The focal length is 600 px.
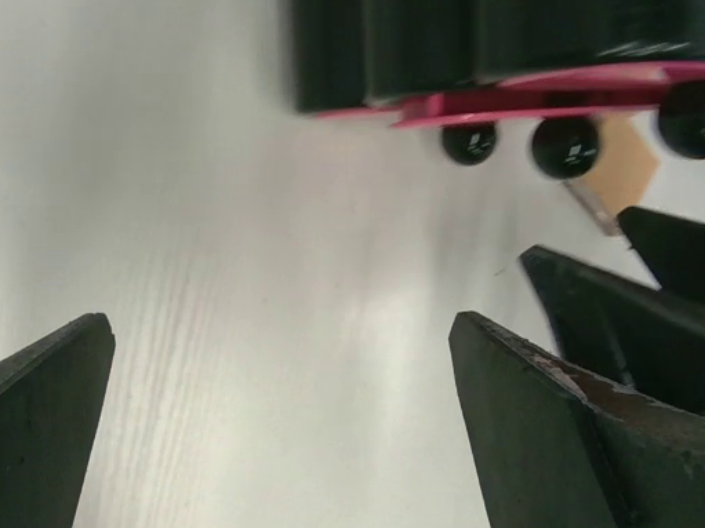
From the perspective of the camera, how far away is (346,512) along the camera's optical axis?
13.84 inches

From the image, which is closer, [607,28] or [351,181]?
[607,28]

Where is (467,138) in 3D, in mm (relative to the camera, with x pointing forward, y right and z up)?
(306, 56, 63)

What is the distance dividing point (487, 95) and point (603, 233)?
0.880ft

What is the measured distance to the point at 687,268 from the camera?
29.9 centimetres

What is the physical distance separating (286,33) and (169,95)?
7.0cm

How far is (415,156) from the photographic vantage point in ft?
1.140

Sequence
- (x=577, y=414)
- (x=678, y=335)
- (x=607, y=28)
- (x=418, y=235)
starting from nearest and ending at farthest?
(x=577, y=414) < (x=607, y=28) < (x=678, y=335) < (x=418, y=235)

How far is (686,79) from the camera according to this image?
213 mm

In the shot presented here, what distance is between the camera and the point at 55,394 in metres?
0.106

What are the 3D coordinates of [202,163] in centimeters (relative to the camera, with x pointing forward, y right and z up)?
(27.8, -7.2, 4.8)

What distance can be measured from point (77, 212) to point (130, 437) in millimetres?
109

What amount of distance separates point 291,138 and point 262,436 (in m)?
0.157

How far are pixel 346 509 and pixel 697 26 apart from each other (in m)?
0.293

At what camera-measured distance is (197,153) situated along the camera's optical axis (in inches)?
10.87

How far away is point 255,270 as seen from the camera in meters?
0.300

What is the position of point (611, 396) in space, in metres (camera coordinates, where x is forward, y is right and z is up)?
(0.098, 0.040, -0.021)

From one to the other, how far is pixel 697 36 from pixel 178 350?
9.22 inches

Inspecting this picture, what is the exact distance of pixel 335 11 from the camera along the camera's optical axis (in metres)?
0.246

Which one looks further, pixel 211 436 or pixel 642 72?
pixel 211 436

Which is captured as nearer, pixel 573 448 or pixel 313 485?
pixel 573 448

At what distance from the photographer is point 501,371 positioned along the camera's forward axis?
4.74 inches

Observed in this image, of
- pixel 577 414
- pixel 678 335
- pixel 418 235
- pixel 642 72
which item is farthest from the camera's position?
pixel 418 235
